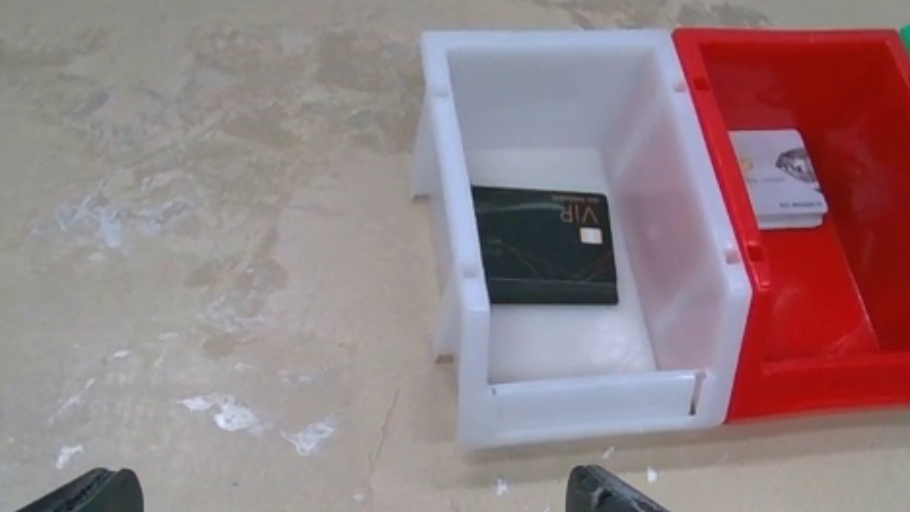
Of the white card at (784, 189) and the white bin at (555, 111), the object located farther from the end-effector's fingertips is the white card.
The gripper lines up with the black card at (543, 228) by moving to the right.
Along the image's vertical axis, the white bin at (555, 111) is displaced from the black card at (543, 228) in this direction: up.
